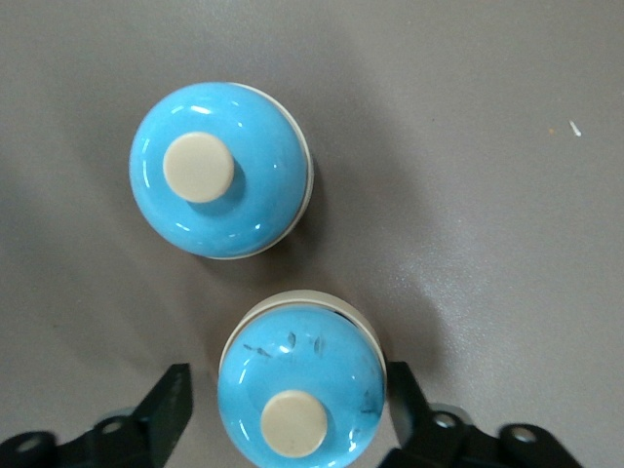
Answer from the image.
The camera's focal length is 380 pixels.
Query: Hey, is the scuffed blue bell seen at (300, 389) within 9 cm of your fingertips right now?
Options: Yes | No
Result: Yes
